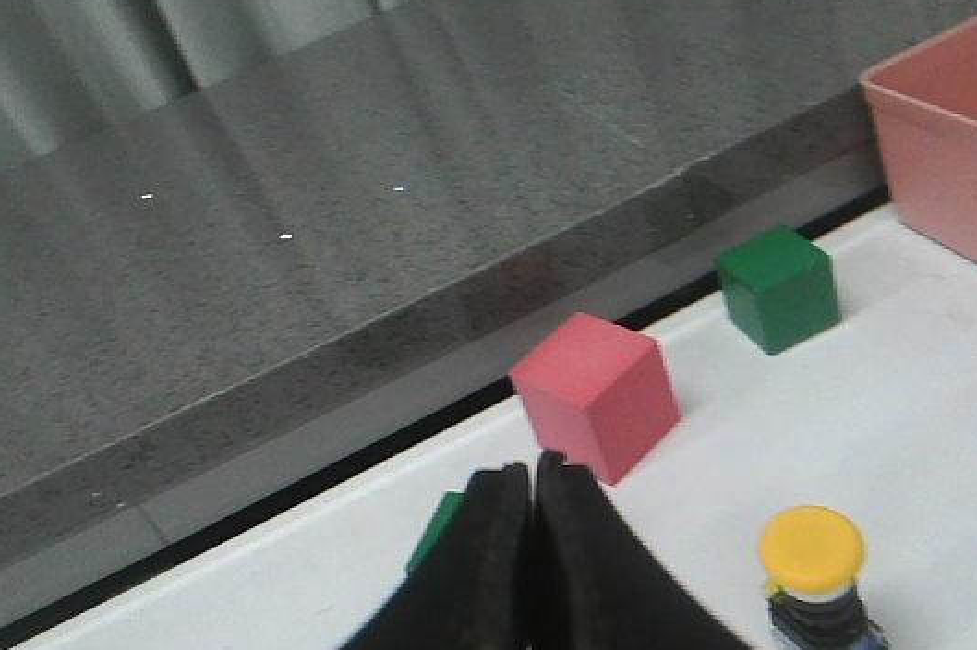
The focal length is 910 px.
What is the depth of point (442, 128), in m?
0.699
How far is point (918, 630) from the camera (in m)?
0.381
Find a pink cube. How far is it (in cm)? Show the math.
Location: (595, 386)
Edges: (545, 340), (651, 446)
Apparent size = √((651 − 545)² + (446 − 340)²) = 150 px
True size ≈ 8.1 cm
Distance from the camera = focal length × true size / apparent size = 910 × 8.1 / 150 = 49.1 cm
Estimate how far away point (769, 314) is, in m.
0.513
